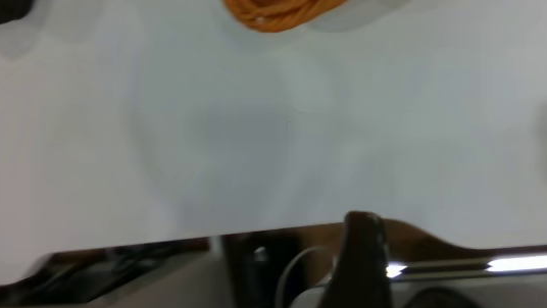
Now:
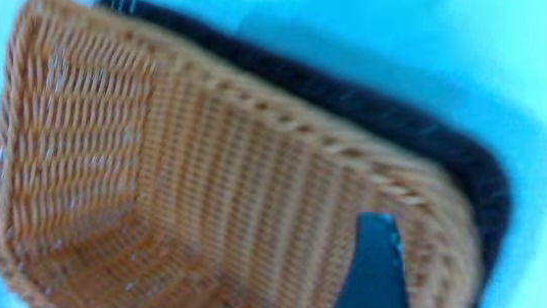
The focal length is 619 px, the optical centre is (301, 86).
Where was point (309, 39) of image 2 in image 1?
out of view
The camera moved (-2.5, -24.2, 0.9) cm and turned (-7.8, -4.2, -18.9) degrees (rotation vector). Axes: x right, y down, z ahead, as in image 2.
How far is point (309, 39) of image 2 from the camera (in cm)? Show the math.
Match in image 1: out of view, so can't triangulate
Depth by eye: about 40.4 cm
